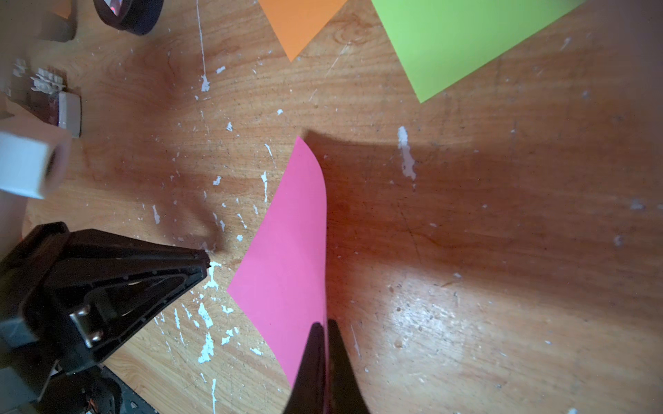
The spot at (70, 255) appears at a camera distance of 0.146 m.
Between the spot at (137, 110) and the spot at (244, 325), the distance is 0.235 m.
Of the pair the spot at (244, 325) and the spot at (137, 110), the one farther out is the spot at (137, 110).
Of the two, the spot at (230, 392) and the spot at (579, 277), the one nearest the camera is the spot at (579, 277).
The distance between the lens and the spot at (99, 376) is 0.344 m.
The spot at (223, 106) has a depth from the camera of 0.189 m.
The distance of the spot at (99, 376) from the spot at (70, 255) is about 0.336 m.
